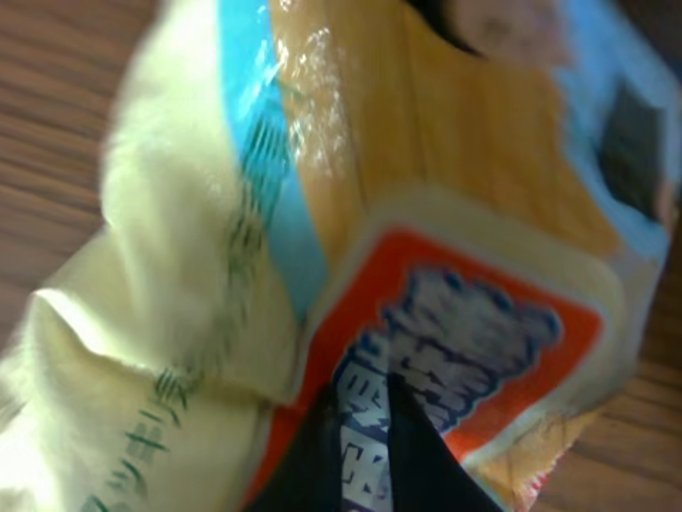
Input: From the wrist cam's point of view, where is the cream snack packet at column 398, row 164 relative to the gripper's aim, horizontally and vertically?
Output: 11 mm right / 47 mm up
Input: How much reach is still needed along the approach axis to get level with the cream snack packet at column 398, row 164?
Output: 27 mm
